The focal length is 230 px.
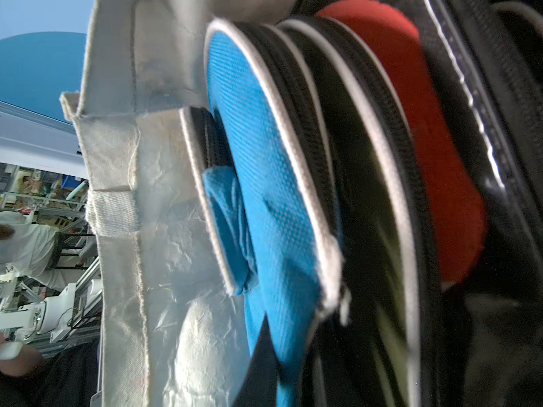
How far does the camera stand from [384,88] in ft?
0.221

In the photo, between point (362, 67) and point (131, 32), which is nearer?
point (362, 67)

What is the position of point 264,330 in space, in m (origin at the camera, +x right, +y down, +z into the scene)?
(-0.002, 0.042, 0.084)

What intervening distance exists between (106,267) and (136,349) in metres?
0.059

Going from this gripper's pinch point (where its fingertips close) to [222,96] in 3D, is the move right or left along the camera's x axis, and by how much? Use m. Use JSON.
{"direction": "left", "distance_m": 0.026}

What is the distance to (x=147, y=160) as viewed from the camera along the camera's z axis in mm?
159

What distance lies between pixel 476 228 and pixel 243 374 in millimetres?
167

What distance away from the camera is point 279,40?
2.98 inches

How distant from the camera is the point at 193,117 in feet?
0.347

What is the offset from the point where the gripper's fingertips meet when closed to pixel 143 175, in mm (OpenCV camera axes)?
(-94, -66, 65)

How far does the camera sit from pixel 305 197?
0.069 meters

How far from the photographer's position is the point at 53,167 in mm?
306

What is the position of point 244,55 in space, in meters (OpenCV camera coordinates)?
(-0.009, -0.046, 0.074)

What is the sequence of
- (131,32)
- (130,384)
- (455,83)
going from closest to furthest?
(455,83) < (131,32) < (130,384)

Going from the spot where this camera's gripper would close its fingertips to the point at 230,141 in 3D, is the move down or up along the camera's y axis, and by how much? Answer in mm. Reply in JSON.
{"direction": "up", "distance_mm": 71}

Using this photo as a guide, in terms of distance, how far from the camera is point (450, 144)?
7.2 cm

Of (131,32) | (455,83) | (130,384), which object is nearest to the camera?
(455,83)

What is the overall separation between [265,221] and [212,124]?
56 millimetres

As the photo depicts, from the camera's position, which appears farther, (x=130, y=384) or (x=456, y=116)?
(x=130, y=384)

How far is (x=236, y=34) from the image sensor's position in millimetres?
77

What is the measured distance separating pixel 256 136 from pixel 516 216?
0.261 ft

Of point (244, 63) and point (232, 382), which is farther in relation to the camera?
point (232, 382)

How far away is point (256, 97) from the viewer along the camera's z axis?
2.93 inches

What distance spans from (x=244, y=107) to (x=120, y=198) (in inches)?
4.99

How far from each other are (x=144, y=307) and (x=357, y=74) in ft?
0.642

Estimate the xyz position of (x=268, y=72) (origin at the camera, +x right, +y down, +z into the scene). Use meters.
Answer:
(-0.001, -0.038, 0.069)

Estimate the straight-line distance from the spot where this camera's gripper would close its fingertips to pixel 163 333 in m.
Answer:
0.128
